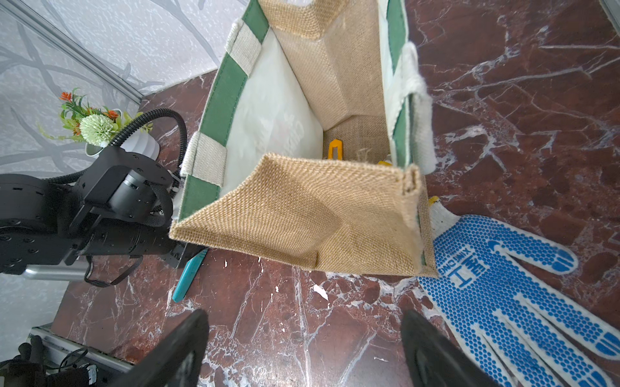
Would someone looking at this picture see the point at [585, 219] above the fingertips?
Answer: Yes.
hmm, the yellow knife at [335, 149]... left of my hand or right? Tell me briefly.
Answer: Should be right.
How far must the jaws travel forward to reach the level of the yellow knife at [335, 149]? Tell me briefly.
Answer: 31.8 centimetres ahead.
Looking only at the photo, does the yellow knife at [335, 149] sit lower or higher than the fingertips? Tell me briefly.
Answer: In the photo, the yellow knife at [335, 149] appears higher than the fingertips.
